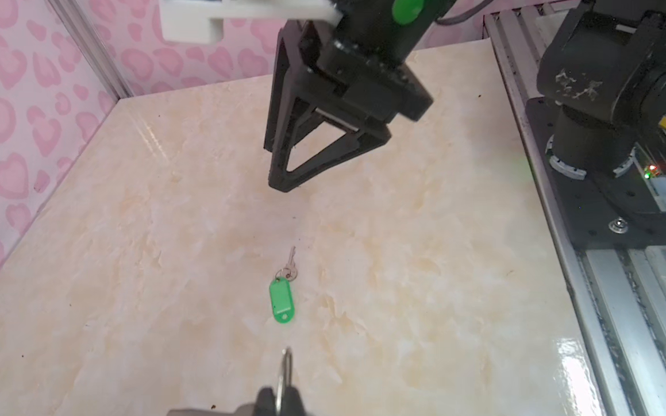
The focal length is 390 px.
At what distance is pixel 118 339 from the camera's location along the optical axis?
1.326 feet

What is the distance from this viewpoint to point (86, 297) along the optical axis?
1.467 feet

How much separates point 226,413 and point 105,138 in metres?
0.555

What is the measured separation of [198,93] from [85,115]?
240 mm

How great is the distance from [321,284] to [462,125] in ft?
0.870

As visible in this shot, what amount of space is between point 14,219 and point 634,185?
0.812 meters

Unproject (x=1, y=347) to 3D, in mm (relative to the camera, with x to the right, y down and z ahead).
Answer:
(-406, 161, 424)

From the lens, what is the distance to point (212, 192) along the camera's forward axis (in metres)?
0.522

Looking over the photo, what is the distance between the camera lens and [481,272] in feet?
1.271

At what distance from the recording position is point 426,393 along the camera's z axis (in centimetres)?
33.2

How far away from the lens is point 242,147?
570 millimetres

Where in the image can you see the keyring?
[283,299]

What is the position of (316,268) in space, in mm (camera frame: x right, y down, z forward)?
(-22, 59, 419)

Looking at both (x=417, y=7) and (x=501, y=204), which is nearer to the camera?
(x=417, y=7)

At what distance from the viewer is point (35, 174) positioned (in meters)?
0.596

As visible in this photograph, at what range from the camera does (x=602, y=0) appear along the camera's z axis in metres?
0.324

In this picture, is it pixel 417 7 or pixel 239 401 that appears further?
pixel 239 401

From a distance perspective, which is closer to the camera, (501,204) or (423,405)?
(423,405)
